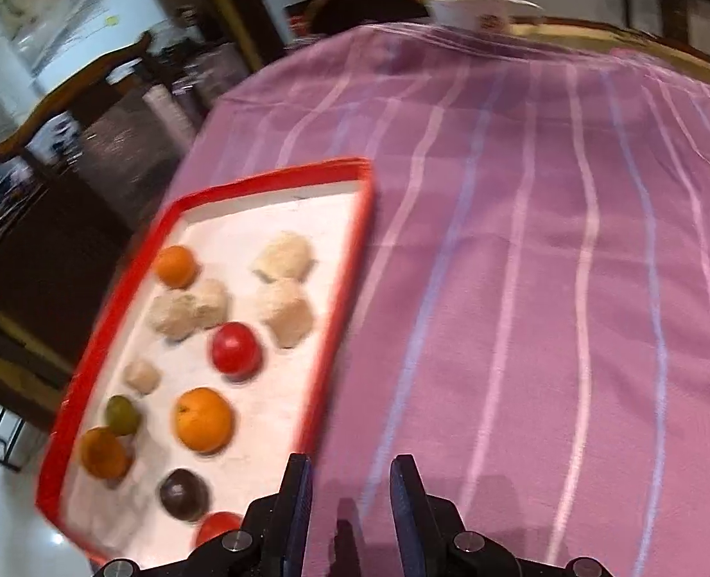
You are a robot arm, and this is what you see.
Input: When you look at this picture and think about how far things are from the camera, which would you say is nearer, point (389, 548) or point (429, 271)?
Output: Point (389, 548), I think.
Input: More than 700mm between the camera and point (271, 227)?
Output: no
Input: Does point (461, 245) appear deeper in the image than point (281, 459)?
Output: yes
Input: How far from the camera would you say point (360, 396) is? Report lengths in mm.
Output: Its depth is about 192mm.
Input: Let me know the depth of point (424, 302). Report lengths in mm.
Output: 216mm, roughly.
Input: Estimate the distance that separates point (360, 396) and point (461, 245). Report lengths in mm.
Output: ~110mm
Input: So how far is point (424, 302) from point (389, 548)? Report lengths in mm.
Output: Close to 129mm.
